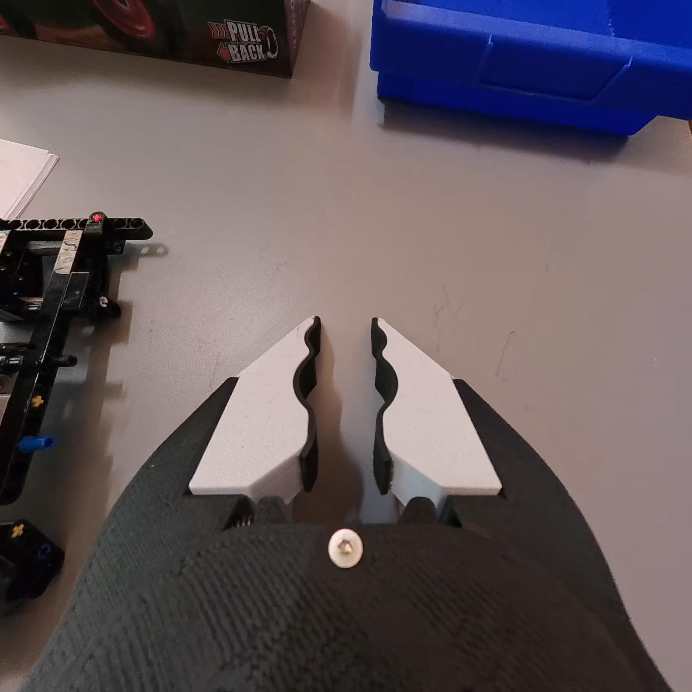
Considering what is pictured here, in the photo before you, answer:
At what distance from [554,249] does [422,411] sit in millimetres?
165

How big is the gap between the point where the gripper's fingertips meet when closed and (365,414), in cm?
5.0

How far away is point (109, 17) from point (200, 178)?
0.119 metres

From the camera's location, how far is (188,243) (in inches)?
6.45

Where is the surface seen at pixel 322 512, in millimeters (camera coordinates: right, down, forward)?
(-11, 75, 131)

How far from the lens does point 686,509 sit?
0.465 feet

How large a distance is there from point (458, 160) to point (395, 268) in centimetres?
9.5

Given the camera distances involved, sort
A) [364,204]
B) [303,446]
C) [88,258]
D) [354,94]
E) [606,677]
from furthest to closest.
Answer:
[354,94]
[364,204]
[88,258]
[303,446]
[606,677]

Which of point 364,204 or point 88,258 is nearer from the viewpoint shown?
point 88,258

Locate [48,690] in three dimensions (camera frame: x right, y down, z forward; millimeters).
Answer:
(-40, 46, 39)

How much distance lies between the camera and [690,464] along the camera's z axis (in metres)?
0.148

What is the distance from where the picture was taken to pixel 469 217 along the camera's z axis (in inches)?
7.17

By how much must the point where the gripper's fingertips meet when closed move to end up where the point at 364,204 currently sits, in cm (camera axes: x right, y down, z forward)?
(1.1, -7.3, 2.7)

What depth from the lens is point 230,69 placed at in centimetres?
20.3

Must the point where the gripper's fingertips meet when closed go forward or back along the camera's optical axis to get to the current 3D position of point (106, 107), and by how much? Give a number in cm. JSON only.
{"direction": "forward", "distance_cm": 3.4}

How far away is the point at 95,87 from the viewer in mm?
190

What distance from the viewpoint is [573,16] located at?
0.795 feet

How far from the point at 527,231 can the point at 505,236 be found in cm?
1.6

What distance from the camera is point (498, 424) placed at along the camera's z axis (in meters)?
0.078

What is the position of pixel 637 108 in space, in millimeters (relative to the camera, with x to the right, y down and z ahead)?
(178, -145, 177)

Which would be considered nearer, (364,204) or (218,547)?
(218,547)

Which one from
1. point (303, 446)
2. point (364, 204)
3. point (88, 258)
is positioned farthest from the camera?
point (364, 204)

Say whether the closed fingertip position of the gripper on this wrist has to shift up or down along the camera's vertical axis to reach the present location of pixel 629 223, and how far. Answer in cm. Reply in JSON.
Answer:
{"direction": "up", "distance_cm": 6.5}

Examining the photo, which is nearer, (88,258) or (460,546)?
(460,546)

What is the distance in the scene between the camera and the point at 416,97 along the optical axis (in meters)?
0.198

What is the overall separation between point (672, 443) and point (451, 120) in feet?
0.774

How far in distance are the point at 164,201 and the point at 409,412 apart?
0.605 feet
